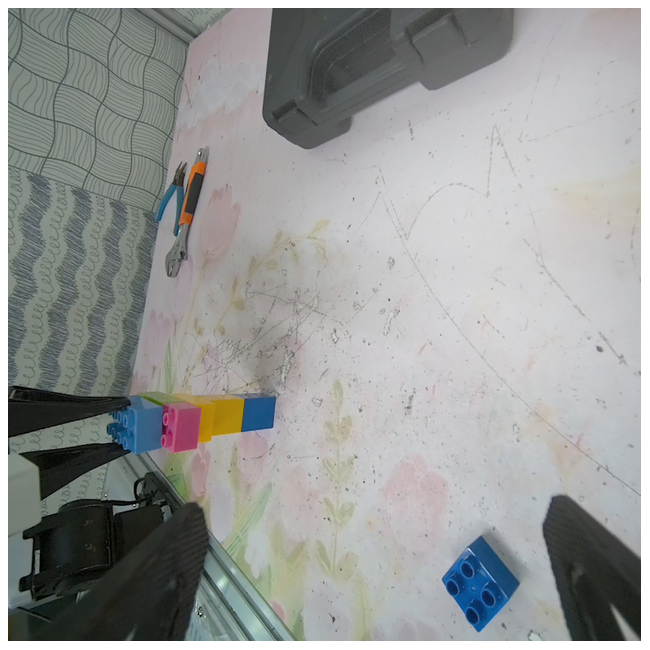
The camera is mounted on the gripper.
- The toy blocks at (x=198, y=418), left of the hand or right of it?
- Pretty sure it's left.
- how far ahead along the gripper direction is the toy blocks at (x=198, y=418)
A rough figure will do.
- 172 mm forward.
